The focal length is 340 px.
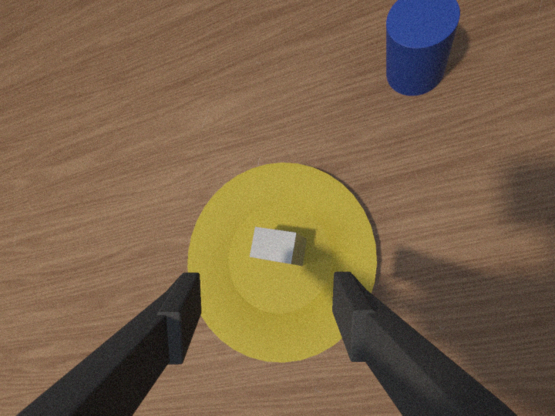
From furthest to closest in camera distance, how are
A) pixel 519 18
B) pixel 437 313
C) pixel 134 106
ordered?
pixel 134 106, pixel 519 18, pixel 437 313

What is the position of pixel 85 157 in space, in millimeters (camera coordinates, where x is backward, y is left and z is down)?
(-398, 224, -59)

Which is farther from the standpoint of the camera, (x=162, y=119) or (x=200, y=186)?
(x=162, y=119)

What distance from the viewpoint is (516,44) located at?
28.0 centimetres

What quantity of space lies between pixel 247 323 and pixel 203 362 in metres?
0.06

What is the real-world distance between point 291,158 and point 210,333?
0.578 feet

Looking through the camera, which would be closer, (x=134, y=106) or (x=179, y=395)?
(x=179, y=395)

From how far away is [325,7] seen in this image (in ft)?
1.12

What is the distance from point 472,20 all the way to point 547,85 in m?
0.09

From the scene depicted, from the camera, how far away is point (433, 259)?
0.27 m

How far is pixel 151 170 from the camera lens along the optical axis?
1.197ft

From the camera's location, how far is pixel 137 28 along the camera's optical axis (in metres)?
0.42

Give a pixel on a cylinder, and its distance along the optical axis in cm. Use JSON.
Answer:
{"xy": [419, 43], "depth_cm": 23.6}

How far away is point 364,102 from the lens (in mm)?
309

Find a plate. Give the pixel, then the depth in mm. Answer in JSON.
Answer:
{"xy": [274, 292], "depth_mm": 293}

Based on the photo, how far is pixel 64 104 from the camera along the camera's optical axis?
42.8 cm

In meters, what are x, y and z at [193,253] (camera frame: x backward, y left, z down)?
(-0.314, 0.078, 0.042)

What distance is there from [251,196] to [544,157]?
0.767 ft

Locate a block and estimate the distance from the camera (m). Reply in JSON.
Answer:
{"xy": [278, 246], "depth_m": 0.261}

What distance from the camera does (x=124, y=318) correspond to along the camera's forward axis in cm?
33.7
